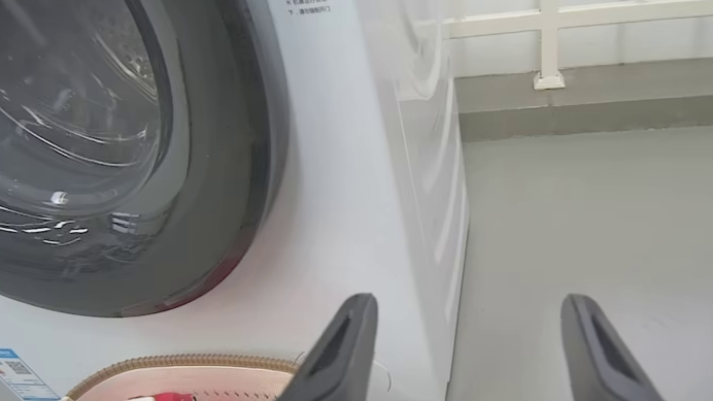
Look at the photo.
How far is pixel 661,199 from me, looking through this camera in cm?
Answer:
89.2 cm.
Pixel 487,82 to pixel 664,175, how far in cm?
Answer:
Best guess: 57.8 cm.
Depth of pixel 664,175 from the viewer in cm?
Answer:
Depth: 96.8 cm.
How far away does pixel 471,118 sit from the point where this was shot in cm?
Answer:
125.8 cm from the camera.
